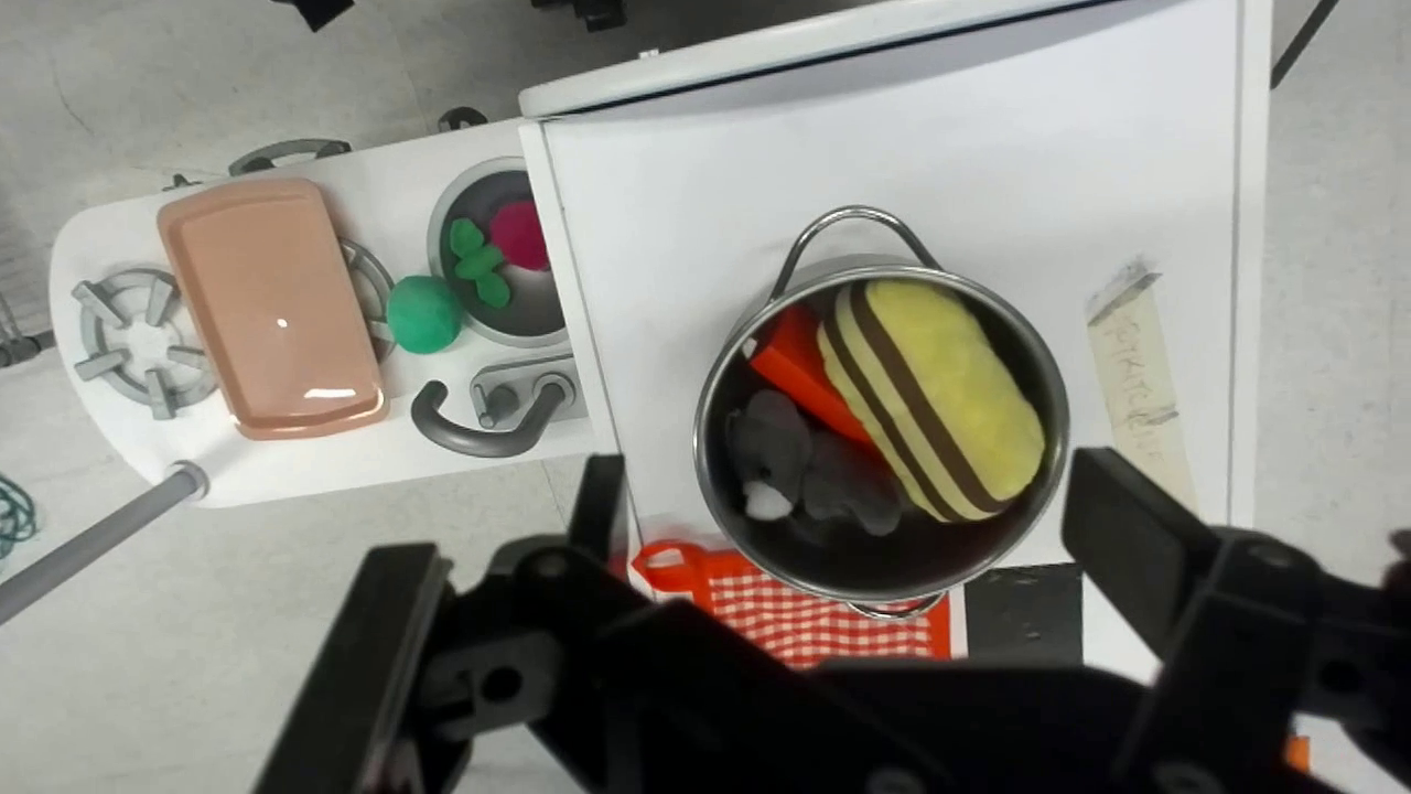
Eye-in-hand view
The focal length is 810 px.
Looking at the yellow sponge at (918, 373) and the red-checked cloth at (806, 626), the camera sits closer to the yellow sponge.
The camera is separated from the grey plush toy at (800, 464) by 29.4 cm.
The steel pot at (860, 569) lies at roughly 29.2 cm from the camera.
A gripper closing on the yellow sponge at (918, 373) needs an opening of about 4.8 cm.
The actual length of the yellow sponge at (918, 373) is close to 8.4 cm.
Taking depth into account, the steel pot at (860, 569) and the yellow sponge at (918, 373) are 8.1 cm apart.
